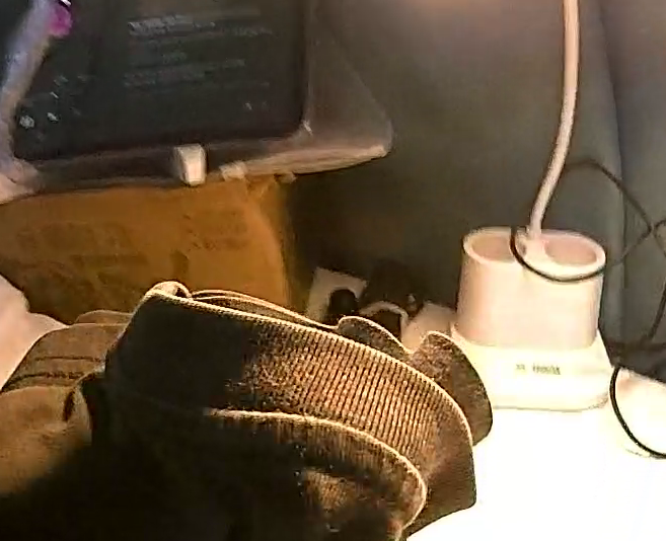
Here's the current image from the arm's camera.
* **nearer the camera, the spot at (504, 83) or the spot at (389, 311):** The spot at (504, 83).
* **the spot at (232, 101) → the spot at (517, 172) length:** 175 millimetres.
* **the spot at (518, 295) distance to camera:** 368 millimetres.
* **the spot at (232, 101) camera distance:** 343 millimetres.
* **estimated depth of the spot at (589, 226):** 369 millimetres.
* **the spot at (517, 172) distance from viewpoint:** 376 millimetres.
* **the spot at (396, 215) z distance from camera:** 443 millimetres.
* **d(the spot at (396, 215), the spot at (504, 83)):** 130 millimetres.
